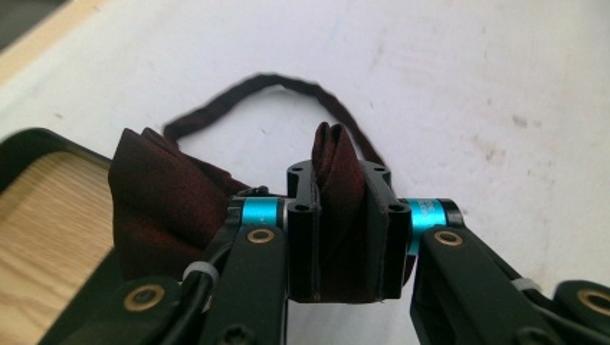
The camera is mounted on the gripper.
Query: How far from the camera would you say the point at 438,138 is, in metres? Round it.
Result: About 0.19 m
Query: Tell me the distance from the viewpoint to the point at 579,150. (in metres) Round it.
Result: About 0.18 m
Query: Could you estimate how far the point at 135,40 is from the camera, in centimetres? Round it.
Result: About 25 cm
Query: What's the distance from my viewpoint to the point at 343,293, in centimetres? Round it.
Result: About 9 cm
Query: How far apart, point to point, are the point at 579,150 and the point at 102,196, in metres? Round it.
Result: About 0.27 m
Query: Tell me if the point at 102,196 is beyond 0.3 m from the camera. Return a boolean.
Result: False
